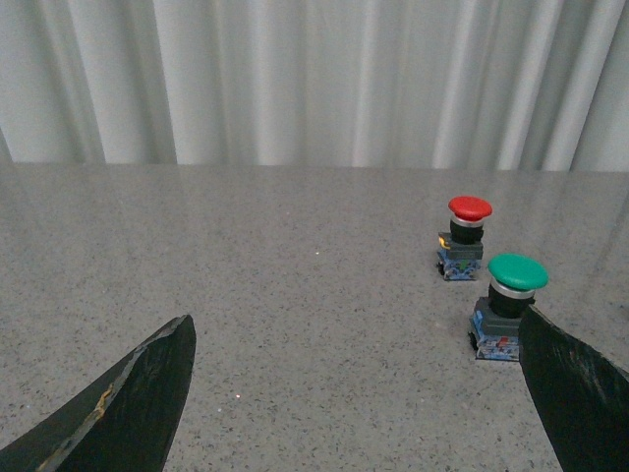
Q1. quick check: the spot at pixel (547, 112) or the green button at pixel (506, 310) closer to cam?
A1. green button at pixel (506, 310)

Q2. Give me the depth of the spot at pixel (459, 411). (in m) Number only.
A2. 0.256

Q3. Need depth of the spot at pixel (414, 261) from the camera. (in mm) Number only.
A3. 418

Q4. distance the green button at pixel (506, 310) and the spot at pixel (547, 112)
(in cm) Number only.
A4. 52.4

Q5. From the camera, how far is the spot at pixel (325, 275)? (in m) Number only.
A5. 0.391

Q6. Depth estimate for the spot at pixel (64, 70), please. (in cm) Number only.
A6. 63.9

